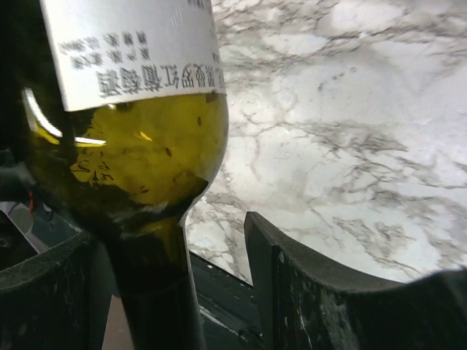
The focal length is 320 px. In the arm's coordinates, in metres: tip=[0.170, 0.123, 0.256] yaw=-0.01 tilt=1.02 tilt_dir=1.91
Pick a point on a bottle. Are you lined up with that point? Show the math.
Bottle: pixel (109, 80)
Where the gripper would land if lowered vertically: (298, 203)
Error right in the picture: about 0.026 m (measured in the arm's xy plane; from this camera angle, the point appears left of the landing spot)
Error up in the picture: about 0.037 m
Picture right, in the arm's axes = (cos(yaw), sin(yaw)) = (cos(-0.01), sin(-0.01)) = (1.000, -0.010)
Picture up, in the arm's axes = (-sin(yaw), cos(yaw)) = (0.010, 1.000)
Move = error right * picture right + error up * picture up = 0.026 * (1.000, -0.010) + 0.037 * (0.010, 1.000) = (0.026, 0.037) m
Goal = tip + move = (0.170, 0.123) + (0.026, 0.037) = (0.196, 0.160) m
Distance to move = sqrt(0.026^2 + 0.037^2) = 0.045 m
Lined up (within 0.02 m)? 0.045 >= 0.02, so no
